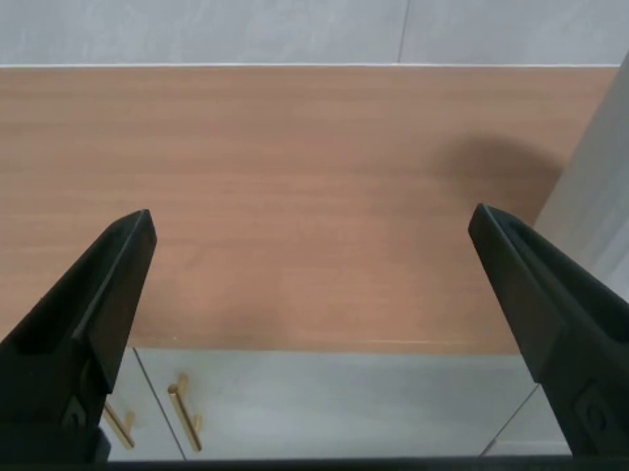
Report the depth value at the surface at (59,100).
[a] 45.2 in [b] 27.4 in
b
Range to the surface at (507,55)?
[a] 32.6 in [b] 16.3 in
a
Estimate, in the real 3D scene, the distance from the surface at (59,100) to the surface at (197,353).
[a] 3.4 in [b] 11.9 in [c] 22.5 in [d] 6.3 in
c
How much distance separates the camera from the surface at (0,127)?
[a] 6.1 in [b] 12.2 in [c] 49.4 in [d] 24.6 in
d
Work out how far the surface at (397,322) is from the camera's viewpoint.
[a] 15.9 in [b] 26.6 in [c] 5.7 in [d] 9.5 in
a
